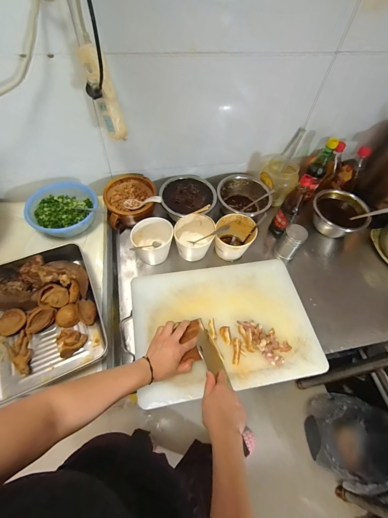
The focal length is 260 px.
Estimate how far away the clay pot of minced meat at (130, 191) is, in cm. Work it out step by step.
Endpoints: (129, 174), (129, 228)
Actual size: about 16.7 cm
Size in the image = 228 - 174 = 54 px
Depth = focal length * actual size / size in the image = 260 * 16.7 / 54 = 80.4 cm
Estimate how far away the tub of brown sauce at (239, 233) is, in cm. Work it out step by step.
Endpoints: (232, 213), (232, 261)
Actual size: about 14.4 cm
Size in the image = 261 - 213 = 48 px
Depth = focal length * actual size / size in the image = 260 * 14.4 / 48 = 78.0 cm
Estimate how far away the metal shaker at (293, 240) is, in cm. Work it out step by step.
Endpoints: (300, 225), (277, 258)
Actual size: about 11.9 cm
Size in the image = sqrt((300 - 277)^2 + (258 - 225)^2) = 40 px
Depth = focal length * actual size / size in the image = 260 * 11.9 / 40 = 77.3 cm
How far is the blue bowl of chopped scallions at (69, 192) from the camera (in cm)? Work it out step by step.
Endpoints: (23, 208), (97, 208)
Actual size: about 21.0 cm
Size in the image = 97 - 23 = 74 px
Depth = focal length * actual size / size in the image = 260 * 21.0 / 74 = 73.8 cm
